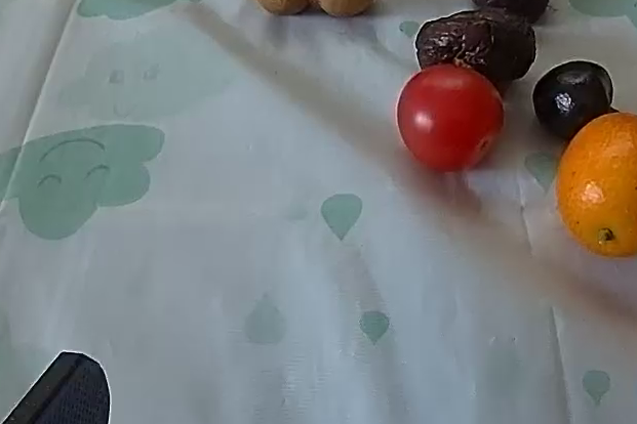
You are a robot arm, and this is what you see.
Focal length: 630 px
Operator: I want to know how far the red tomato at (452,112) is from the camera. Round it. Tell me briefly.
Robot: 17 cm, roughly.
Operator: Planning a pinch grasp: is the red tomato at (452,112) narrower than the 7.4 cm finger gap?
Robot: yep
